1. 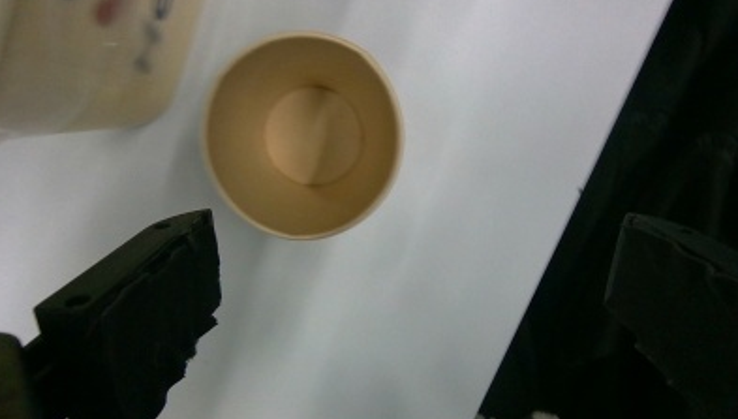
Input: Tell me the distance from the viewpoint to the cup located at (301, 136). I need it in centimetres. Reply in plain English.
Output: Somewhere near 22.5 cm.
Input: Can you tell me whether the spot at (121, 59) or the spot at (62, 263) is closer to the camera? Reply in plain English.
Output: I'd say the spot at (121, 59).
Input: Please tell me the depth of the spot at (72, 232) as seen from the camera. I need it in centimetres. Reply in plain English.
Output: Maybe 22.6 cm.
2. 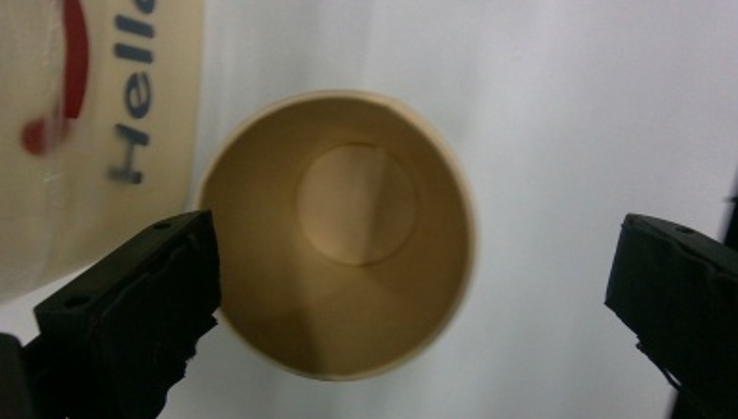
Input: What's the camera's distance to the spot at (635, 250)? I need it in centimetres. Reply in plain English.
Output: I'd estimate 7.0 cm.
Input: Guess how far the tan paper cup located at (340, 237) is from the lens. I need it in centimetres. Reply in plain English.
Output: The tan paper cup located at (340, 237) sits about 18.3 cm away.
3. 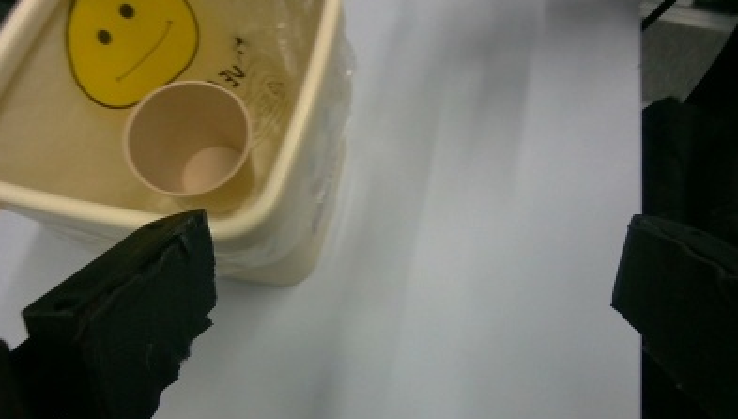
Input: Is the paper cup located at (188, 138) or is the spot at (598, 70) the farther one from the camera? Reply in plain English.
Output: My answer is the spot at (598, 70).
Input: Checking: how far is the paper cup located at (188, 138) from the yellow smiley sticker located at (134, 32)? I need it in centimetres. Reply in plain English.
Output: ~7.2 cm
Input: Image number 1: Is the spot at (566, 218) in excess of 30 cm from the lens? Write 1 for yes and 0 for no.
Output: 0
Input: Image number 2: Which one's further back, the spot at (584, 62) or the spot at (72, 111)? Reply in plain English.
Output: the spot at (584, 62)
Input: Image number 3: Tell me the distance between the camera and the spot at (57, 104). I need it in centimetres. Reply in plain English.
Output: The depth is 22.9 cm.
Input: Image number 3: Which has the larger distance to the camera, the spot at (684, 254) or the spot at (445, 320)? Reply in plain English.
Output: The spot at (445, 320) is the farther one.
